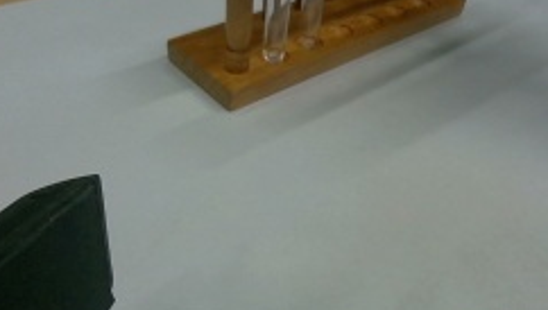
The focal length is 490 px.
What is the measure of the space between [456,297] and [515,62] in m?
0.23

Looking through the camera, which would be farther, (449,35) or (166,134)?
(449,35)

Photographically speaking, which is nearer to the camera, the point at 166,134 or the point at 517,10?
the point at 166,134

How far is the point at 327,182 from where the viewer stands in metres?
0.25

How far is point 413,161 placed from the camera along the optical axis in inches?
10.57

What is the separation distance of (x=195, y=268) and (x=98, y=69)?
0.16 metres

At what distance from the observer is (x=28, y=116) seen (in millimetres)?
275

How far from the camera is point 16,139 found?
261mm

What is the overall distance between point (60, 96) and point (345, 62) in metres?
0.18

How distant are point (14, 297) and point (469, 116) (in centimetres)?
28.8

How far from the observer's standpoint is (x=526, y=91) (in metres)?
0.33

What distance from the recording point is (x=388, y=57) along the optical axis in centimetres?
35.0

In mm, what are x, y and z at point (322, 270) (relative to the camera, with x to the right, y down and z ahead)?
(21, 50, 211)

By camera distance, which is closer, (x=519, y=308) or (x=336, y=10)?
(x=519, y=308)

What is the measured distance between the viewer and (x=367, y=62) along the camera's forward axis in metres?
0.34

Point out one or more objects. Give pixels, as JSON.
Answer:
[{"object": "wooden rack", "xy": [322, 16]}]

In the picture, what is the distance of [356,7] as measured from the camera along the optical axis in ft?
1.22

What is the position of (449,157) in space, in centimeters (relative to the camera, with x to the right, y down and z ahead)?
(9.9, 0.1, 27.3)
